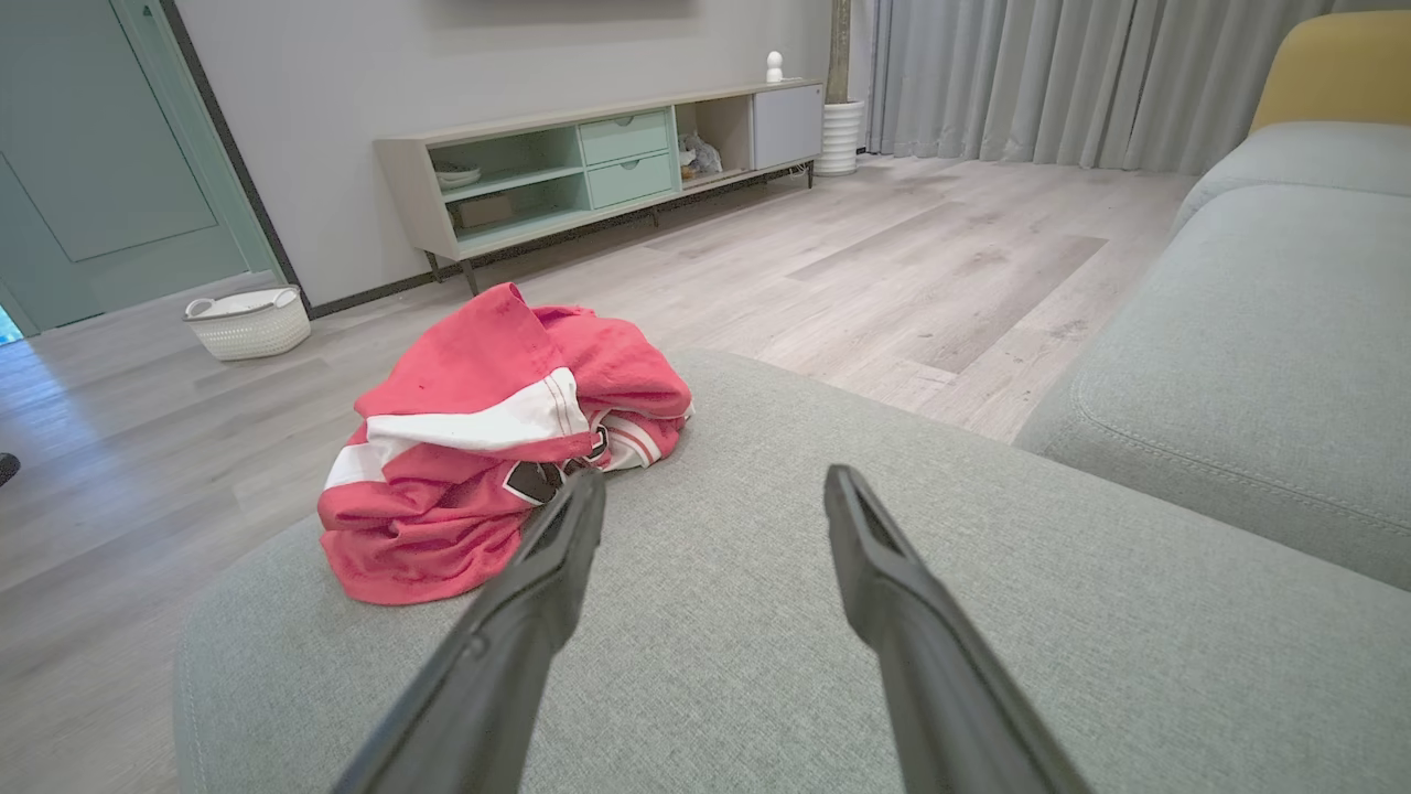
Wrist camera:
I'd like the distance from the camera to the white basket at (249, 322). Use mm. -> 1579 mm.
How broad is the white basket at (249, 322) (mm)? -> 211 mm.
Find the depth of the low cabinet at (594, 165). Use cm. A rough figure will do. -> 201 cm.
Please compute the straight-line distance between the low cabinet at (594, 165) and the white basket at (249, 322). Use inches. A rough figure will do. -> 49 in.
